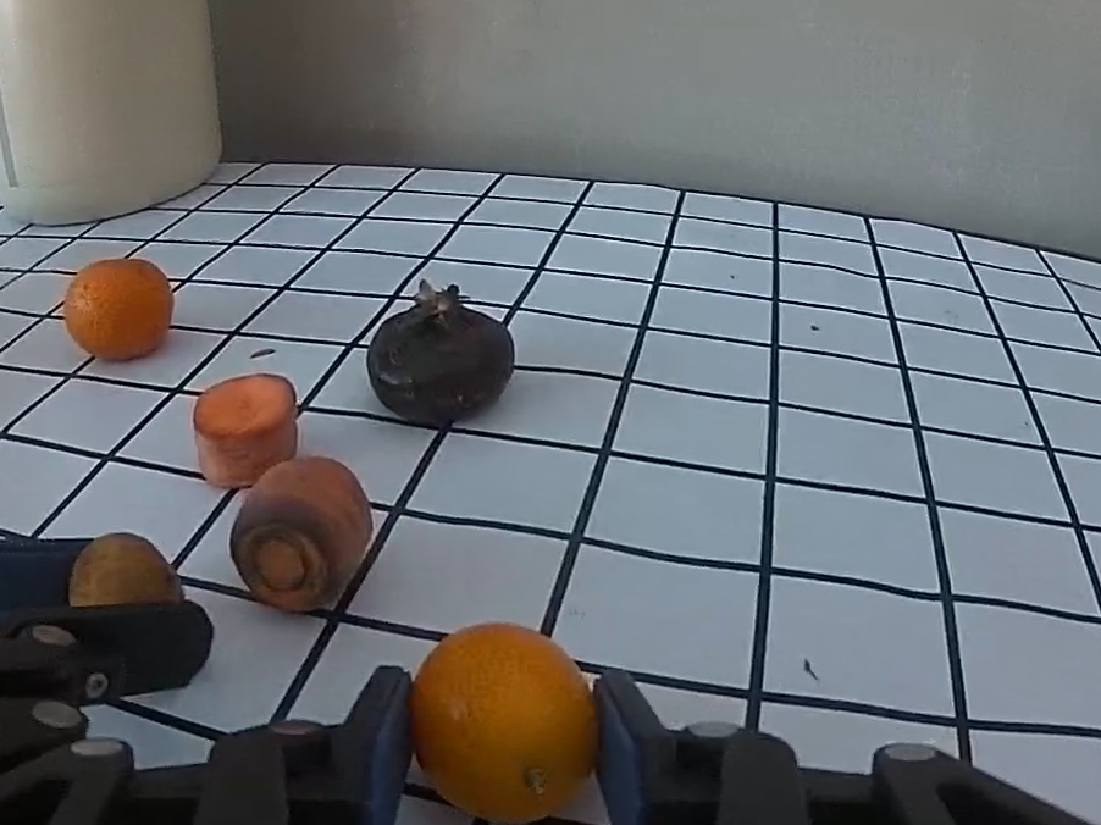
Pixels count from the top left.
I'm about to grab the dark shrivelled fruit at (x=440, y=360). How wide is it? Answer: 40 mm
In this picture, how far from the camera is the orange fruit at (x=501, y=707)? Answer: 130 mm
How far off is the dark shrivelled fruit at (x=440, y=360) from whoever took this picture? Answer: 257 mm
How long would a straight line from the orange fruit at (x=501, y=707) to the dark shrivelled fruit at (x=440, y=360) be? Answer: 145 mm
